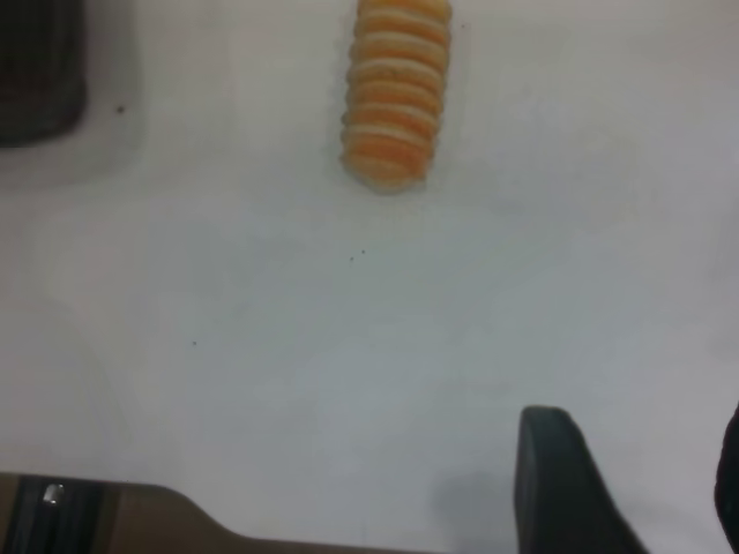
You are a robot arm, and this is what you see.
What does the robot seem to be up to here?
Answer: Possibly reaching for the ridged orange item
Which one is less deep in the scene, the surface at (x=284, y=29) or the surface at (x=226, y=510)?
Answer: the surface at (x=226, y=510)
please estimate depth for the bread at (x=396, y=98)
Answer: 426 mm
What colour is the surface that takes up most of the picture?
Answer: It is a white or pale grey colour.
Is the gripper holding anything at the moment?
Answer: No, nothing visible
